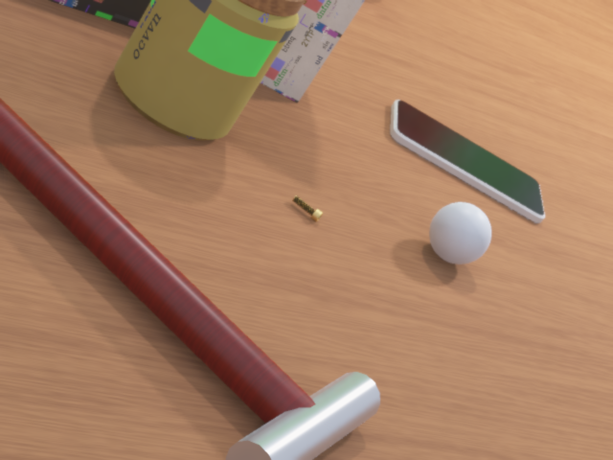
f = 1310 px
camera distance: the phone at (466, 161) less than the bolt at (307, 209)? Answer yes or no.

No.

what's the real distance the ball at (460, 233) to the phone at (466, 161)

Roughly 18.0 cm.

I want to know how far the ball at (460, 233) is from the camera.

I'd say 88.1 cm.

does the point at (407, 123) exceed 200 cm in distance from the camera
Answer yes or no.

No.

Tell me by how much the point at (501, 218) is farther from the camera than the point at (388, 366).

The point at (501, 218) sits 26.0 cm further back.

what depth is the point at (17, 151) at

Estimated at 68.7 cm.

